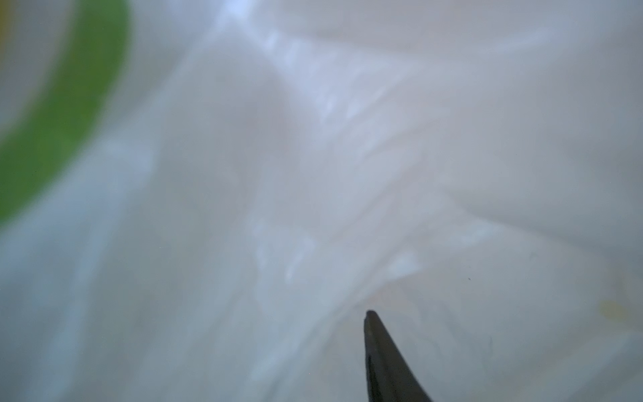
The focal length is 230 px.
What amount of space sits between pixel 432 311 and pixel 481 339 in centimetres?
2.9

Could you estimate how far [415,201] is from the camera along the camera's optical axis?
19.1 centimetres

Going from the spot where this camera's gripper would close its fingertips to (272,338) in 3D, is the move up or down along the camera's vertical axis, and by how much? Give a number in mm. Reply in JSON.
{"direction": "down", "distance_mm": 42}

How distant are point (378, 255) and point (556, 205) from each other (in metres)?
0.136

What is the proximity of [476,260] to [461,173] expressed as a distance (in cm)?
7.1

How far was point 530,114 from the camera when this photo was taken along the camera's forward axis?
0.211 meters

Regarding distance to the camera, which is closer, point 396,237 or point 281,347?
point 281,347

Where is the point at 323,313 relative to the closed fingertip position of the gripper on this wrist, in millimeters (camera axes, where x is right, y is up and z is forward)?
(-2, -27, 64)

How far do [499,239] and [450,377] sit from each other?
0.093 meters

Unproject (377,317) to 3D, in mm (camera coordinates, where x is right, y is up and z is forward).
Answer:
(19, -44, 88)

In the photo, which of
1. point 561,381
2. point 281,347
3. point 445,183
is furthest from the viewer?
point 445,183

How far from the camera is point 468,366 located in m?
0.133

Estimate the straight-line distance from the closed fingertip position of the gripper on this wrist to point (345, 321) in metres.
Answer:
0.070

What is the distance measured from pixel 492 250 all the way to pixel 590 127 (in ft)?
0.472

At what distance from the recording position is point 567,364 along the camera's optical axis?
4.92 inches

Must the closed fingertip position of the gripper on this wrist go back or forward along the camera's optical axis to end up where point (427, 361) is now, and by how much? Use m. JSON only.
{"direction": "forward", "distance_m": 0.044}

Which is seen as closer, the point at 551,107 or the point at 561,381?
the point at 561,381

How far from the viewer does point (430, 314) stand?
15.0cm

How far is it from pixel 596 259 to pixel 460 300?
3.55 inches

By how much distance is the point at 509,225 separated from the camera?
16.7 centimetres

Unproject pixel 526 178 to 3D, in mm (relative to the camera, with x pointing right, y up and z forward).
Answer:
(160, 13, 182)

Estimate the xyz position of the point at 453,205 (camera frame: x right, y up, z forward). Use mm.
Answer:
(102, -7, 183)

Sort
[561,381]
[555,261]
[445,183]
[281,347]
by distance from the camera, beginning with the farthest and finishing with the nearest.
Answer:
[445,183]
[555,261]
[561,381]
[281,347]

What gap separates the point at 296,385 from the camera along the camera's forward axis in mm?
143

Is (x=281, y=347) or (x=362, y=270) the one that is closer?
(x=281, y=347)

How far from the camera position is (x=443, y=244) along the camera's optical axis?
0.170m

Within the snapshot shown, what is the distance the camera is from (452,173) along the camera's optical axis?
7.75 inches
